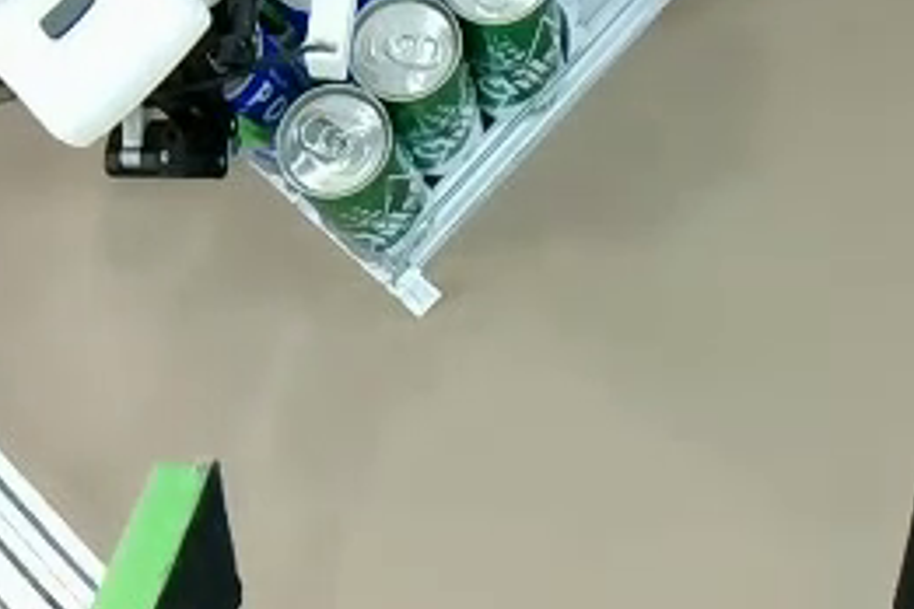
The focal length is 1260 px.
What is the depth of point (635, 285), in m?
0.653
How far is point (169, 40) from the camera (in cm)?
39.4
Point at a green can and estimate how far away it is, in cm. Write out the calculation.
Position in the image: (404, 57)
Edge pixels: (384, 104), (460, 53)
Apparent size = √((460 − 384)² + (104 − 53)²) = 92 px
Actual size ≈ 4.0 cm
Distance = focal length × actual size ÷ apparent size = 1260 × 4.0 ÷ 92 = 54.8 cm
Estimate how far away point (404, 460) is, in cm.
63.4
